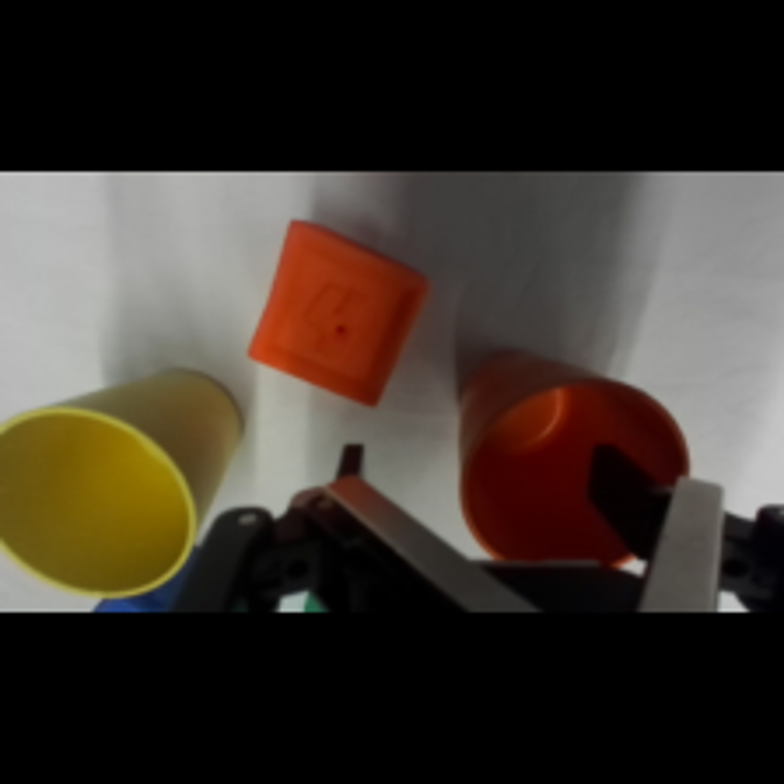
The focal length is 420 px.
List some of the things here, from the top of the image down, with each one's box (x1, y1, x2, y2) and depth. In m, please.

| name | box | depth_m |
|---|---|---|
| orange block | [248, 220, 430, 406] | 0.160 |
| red cup | [462, 354, 690, 567] | 0.224 |
| yellow cup | [0, 371, 242, 598] | 0.199 |

